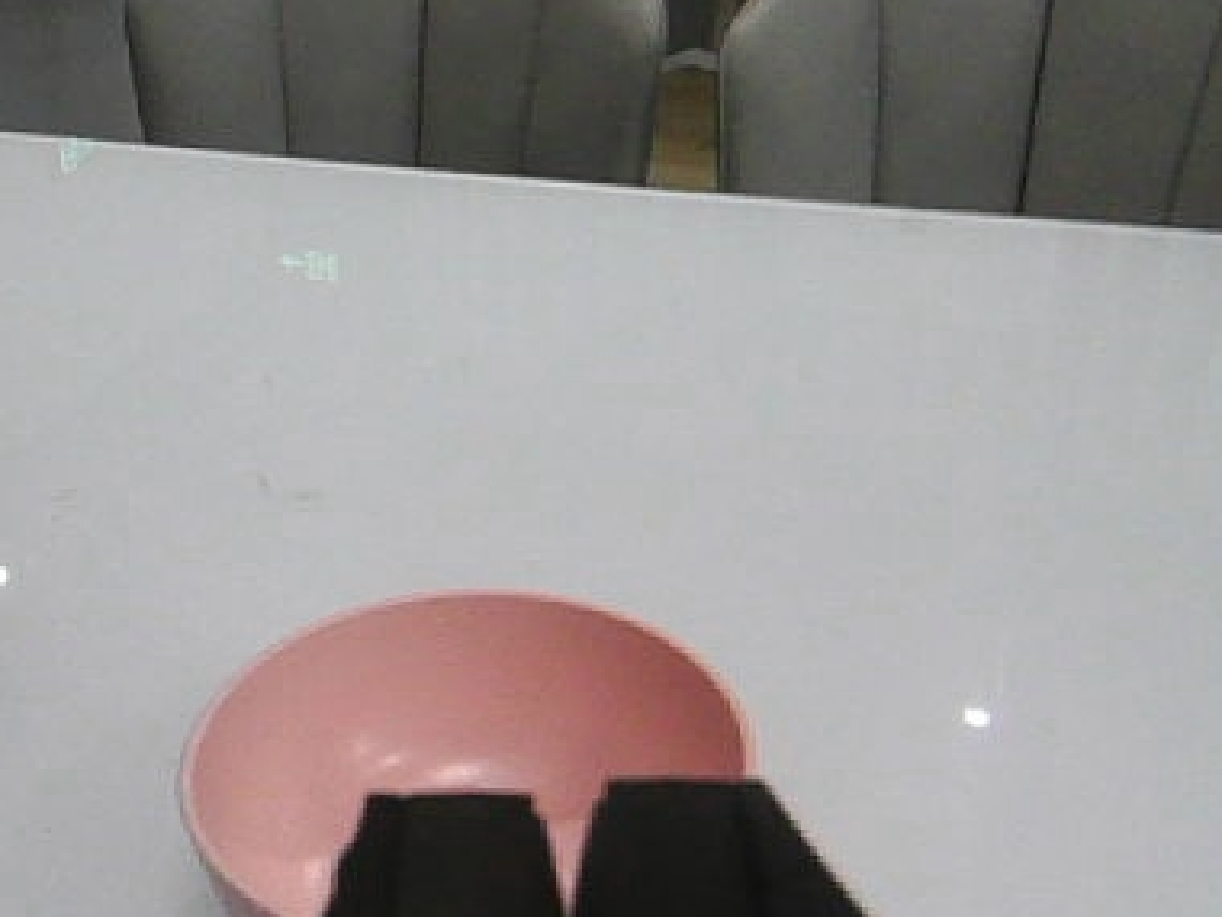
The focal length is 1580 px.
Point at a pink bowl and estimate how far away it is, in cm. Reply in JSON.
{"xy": [451, 690], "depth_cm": 42.5}
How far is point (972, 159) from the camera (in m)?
1.27
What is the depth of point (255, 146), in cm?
142.2
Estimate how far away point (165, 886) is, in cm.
41.8
